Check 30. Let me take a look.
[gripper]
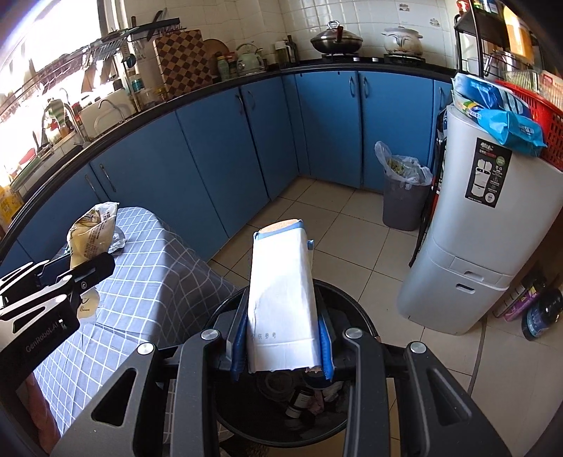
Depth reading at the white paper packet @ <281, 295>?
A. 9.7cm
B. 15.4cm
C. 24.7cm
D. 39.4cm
A
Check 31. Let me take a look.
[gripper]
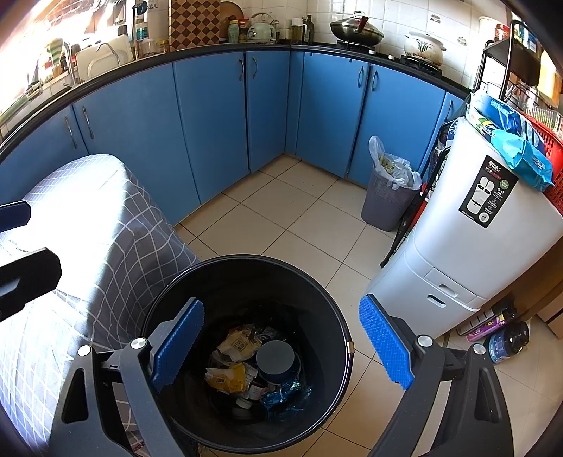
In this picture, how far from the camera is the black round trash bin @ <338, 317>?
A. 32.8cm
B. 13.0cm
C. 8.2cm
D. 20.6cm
D
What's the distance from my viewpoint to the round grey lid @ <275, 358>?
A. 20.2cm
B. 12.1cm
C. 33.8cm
C
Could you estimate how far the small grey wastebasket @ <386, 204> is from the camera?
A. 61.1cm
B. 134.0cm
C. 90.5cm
C
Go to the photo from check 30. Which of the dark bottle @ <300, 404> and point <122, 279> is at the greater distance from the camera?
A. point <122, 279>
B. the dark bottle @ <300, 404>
B
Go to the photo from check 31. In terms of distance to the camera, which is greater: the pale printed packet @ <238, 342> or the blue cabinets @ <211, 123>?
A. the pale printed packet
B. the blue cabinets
B
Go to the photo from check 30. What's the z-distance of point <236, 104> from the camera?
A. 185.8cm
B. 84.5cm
B
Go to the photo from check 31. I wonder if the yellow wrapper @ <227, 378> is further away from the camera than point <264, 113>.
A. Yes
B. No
B
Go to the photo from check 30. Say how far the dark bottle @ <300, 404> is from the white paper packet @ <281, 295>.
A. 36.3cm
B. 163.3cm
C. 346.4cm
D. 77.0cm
A
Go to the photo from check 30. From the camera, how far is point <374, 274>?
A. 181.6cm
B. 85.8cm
B
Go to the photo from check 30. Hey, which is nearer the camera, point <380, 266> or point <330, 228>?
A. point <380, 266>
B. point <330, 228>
A
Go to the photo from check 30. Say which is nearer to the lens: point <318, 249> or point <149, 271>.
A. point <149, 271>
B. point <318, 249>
A
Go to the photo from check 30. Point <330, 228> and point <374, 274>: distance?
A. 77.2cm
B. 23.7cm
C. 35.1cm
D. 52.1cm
C
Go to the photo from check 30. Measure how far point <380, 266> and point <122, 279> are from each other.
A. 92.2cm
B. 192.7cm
A
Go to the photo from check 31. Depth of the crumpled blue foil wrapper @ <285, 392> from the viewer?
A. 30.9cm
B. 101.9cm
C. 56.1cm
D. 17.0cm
A
